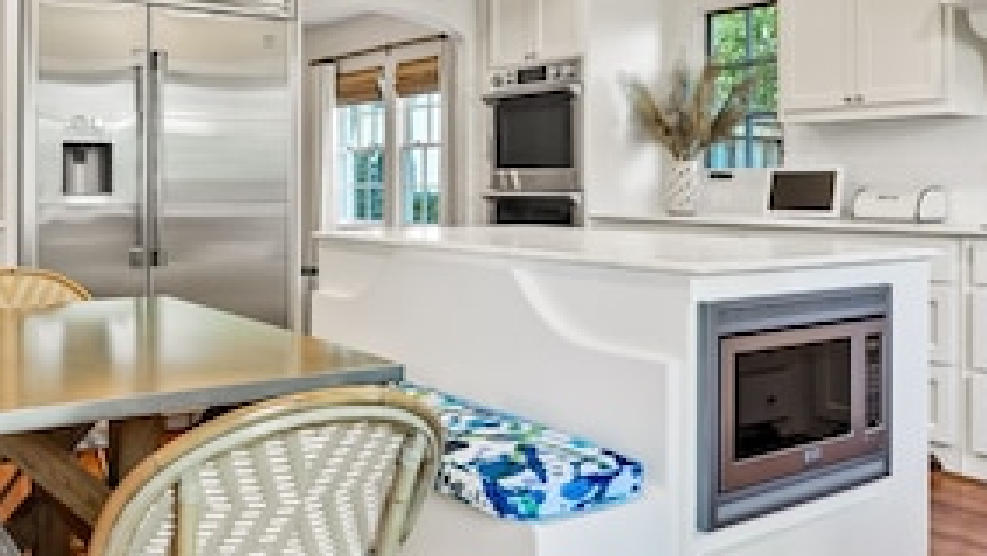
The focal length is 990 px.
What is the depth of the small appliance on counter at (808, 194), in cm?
474.2
